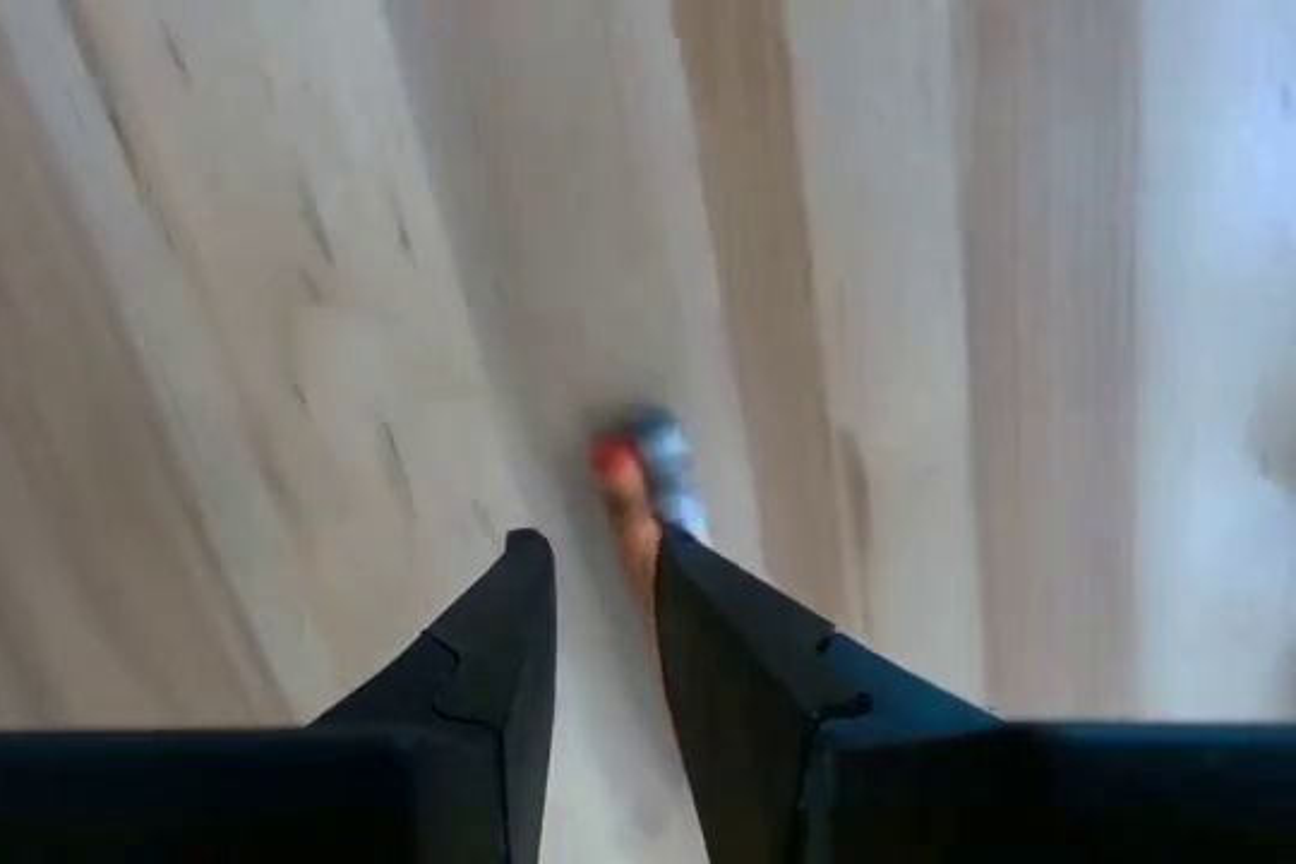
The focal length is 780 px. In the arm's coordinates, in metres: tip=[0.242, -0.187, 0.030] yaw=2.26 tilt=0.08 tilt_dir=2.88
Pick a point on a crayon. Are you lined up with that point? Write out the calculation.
Crayon: pixel (637, 471)
Going straight down, the gripper lands at: (584, 467)
Offset right in the image: about 0.009 m
Offset up in the image: about 0.000 m
Image right, in the arm's axes = (cos(yaw), sin(yaw)) = (cos(2.26), sin(2.26)) = (-0.636, 0.772)
Image up, in the arm's axes = (-sin(yaw), cos(yaw)) = (-0.772, -0.636)
Move = offset right * image right + offset up * image up = 0.009 * (-0.636, 0.772) + 0.000 * (-0.772, -0.636) = (-0.006, 0.007) m
New position = tip + move = (0.242, -0.187) + (-0.006, 0.007) = (0.236, -0.180) m
Distance to move = sqrt((-0.006)^2 + 0.007^2) = 0.009 m
Lined up (within 0.02 m)? 0.009 < 0.02, so yes
